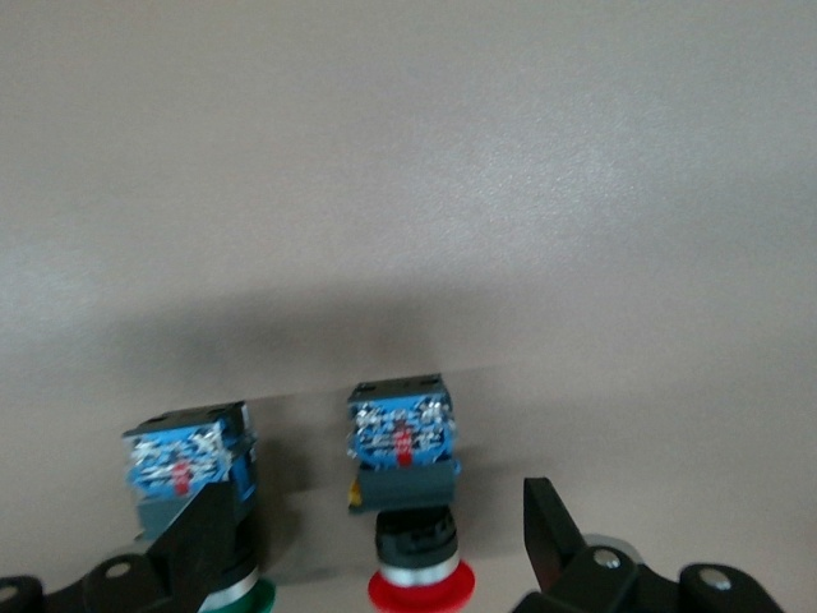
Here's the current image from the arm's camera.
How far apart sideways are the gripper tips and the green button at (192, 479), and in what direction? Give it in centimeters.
6.4 cm to the left
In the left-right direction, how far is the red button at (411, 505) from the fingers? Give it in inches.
0.4 in to the right
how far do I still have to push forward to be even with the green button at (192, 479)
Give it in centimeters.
~0.5 cm
